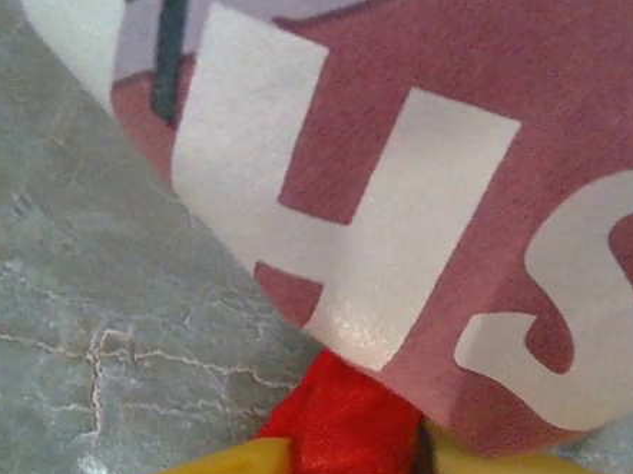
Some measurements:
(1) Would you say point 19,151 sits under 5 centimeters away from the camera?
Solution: no
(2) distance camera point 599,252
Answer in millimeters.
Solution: It's roughly 51 millimeters from the lens.
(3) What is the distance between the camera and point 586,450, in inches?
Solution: Roughly 3.5 inches from the viewpoint.
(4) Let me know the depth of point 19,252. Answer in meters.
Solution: Looks like 0.107 meters.
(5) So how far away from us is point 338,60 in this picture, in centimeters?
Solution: Depth: 4.6 centimeters.
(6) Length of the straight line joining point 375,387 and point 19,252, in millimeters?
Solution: It comes to 71 millimeters.
